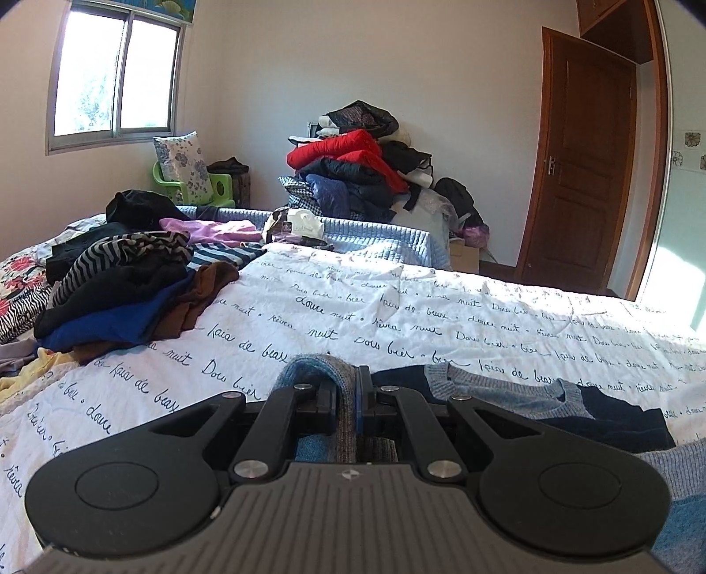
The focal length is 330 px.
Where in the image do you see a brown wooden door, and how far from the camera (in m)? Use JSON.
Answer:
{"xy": [587, 163], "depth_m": 1.883}

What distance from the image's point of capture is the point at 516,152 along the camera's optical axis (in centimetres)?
206.0

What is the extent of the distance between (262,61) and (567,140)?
250.6 cm

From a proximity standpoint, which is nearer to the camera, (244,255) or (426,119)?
(244,255)

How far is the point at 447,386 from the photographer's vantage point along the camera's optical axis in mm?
346

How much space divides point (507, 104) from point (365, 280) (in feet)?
7.286

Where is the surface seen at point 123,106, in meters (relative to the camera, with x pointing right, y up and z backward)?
(-1.501, 1.265, -1.534)

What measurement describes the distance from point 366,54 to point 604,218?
7.435ft

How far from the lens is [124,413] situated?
0.869 ft

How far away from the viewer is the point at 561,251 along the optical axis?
7.213 feet

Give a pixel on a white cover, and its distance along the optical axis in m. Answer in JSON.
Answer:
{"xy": [397, 308], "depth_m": 0.528}

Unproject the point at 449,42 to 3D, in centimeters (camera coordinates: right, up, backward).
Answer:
(75.8, 189.8, -183.3)

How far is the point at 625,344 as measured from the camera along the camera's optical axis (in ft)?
1.475

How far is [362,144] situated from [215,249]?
4.046 ft

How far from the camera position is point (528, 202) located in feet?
7.133

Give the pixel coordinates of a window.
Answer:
(115, 74)

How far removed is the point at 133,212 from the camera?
80.9cm

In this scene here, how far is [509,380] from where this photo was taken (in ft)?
1.210

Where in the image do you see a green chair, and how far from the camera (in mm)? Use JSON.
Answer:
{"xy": [221, 185], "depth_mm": 2187}

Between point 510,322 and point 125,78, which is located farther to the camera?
point 125,78

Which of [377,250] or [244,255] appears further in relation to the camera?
[377,250]
